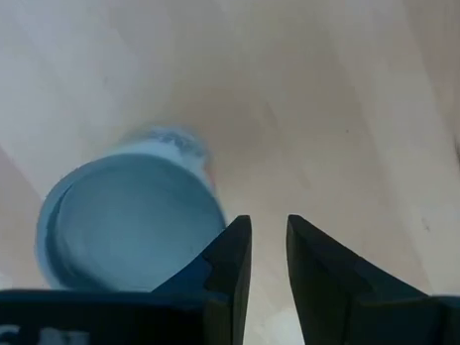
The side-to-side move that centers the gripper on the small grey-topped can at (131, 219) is 1.9 in left.
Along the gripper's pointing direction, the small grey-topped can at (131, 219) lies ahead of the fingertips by 0.3 in.
